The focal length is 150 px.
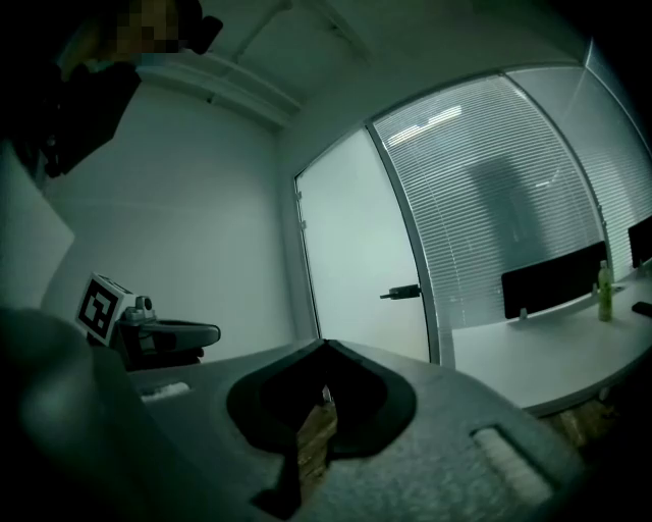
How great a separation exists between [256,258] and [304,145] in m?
1.31

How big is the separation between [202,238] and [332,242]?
1.04 metres

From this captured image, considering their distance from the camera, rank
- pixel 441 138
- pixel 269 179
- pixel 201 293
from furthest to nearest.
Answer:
pixel 269 179, pixel 201 293, pixel 441 138

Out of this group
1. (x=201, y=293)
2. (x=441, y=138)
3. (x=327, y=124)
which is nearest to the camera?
(x=441, y=138)

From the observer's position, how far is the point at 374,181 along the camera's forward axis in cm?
97.4

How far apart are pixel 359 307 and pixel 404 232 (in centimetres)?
58.0

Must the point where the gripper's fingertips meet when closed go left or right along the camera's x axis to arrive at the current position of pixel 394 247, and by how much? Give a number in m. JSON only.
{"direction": "right", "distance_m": 0.416}

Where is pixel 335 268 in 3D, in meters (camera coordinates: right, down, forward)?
(0.059, 0.073, 1.170)

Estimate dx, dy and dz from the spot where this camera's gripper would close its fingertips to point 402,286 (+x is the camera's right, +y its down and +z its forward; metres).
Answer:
(0.424, 0.102, 0.688)

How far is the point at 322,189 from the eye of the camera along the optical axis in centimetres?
127.6

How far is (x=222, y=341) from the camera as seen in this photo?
3.030 ft

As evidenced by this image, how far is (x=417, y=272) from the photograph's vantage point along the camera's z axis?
804 mm

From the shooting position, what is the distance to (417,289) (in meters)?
0.73

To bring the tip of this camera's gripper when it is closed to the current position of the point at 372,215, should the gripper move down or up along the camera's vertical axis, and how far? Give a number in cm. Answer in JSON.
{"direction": "up", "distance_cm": 34.6}

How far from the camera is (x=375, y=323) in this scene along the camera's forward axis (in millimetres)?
948

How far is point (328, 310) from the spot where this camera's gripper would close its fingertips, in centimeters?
115.6

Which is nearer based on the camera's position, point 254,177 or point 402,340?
point 402,340

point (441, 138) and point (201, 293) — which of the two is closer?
point (441, 138)

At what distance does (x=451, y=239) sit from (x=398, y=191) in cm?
42.3

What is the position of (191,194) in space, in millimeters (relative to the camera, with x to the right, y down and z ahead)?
(-1152, -547, 974)

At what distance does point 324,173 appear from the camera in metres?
1.27

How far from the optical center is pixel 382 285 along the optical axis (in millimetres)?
932

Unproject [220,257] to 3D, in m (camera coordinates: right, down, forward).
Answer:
(-0.859, -0.014, 1.078)

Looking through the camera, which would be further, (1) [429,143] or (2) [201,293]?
(2) [201,293]

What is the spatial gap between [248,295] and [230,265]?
28.2cm

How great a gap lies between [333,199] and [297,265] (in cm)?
67.1

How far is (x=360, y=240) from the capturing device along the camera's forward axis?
104.1cm
